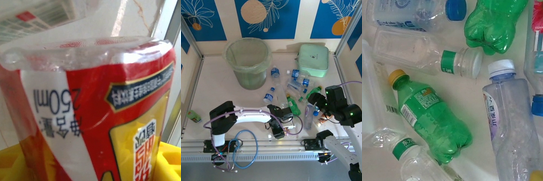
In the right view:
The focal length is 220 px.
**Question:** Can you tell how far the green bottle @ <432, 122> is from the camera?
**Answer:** 0.283 m

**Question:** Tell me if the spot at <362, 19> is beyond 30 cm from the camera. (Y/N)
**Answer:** Y

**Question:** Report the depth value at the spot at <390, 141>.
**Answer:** 0.315 m

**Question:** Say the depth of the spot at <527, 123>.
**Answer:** 0.254 m

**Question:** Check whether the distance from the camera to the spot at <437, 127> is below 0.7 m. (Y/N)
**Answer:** Y

